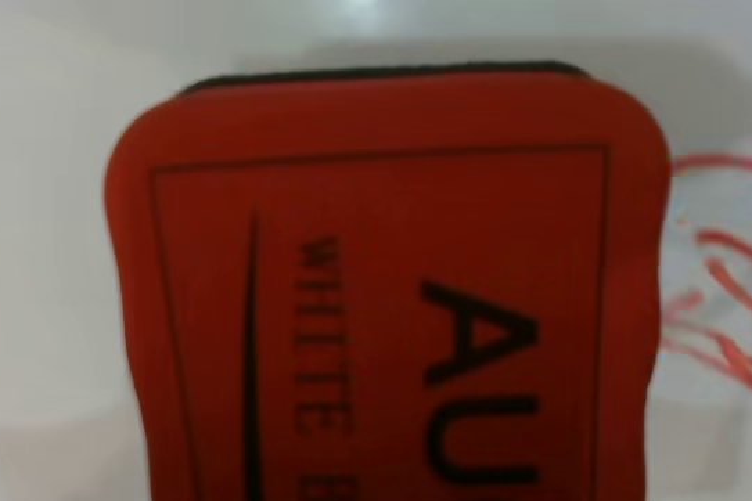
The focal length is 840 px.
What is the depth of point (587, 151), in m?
0.085
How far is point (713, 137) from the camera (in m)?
0.188
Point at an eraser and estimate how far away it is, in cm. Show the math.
Pixel: (392, 375)
Edge pixels: (129, 363), (654, 363)
Apparent size = 654 − 129 = 525 px
Physical size ≈ 5.7 cm
Depth = focal length × physical size / apparent size = 840 × 5.7 / 525 = 9.1 cm
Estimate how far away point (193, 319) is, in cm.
9.0
